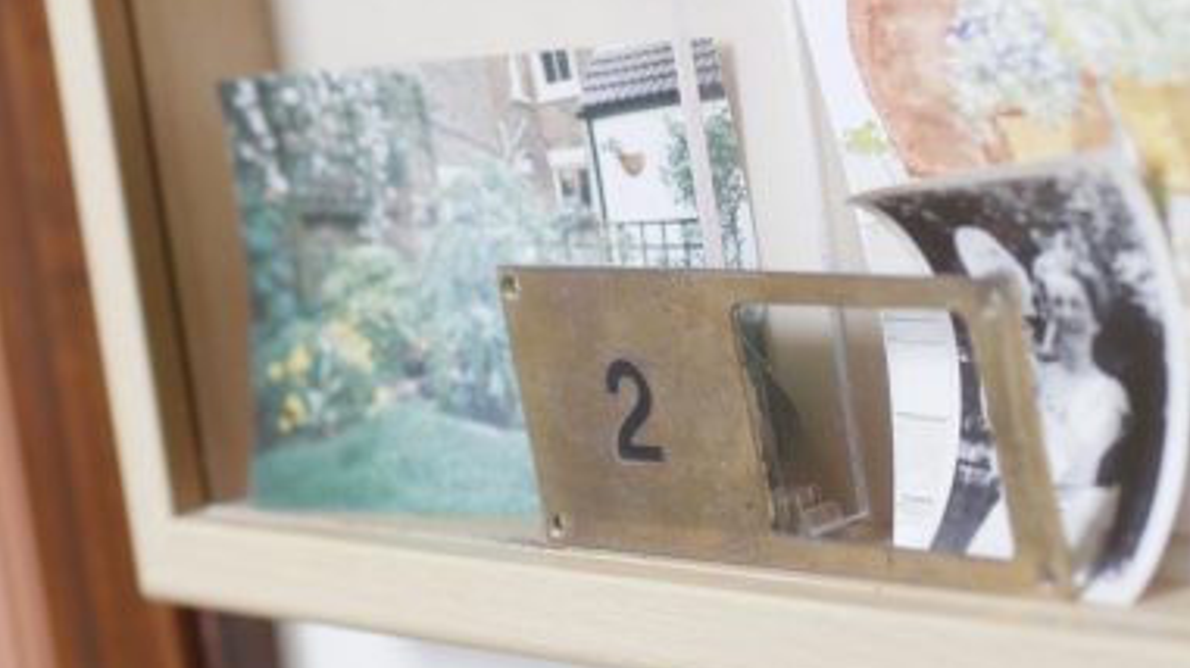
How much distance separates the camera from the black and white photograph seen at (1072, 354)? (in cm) About 70.2 centimetres
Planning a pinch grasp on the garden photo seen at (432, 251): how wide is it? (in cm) About 12.2 centimetres
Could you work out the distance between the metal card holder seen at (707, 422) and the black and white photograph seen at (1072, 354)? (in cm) About 8.0 centimetres
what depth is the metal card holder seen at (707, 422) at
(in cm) About 75.0 centimetres
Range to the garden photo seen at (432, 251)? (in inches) About 32.0 inches
